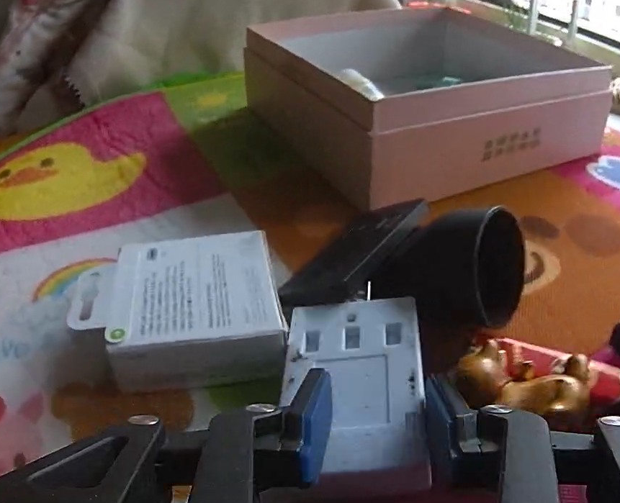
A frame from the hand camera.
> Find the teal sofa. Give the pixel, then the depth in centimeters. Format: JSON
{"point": null, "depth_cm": null}
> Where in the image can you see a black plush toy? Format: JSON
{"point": null}
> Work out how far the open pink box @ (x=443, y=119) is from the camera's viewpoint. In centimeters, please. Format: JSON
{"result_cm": 27.2}
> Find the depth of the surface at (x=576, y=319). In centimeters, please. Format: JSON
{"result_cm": 21.7}
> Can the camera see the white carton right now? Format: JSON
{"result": true}
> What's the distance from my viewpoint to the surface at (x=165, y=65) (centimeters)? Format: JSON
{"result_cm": 49.3}
